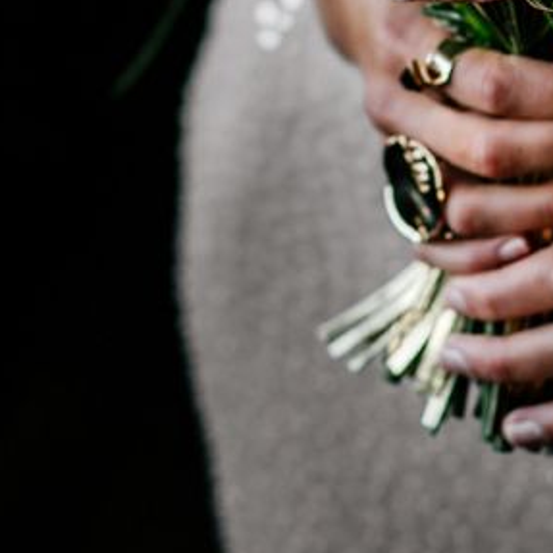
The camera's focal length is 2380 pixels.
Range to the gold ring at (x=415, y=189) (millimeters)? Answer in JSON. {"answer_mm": 739}
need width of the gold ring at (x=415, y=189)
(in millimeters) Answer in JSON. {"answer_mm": 19}
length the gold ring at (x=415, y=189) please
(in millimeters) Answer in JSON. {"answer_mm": 34}
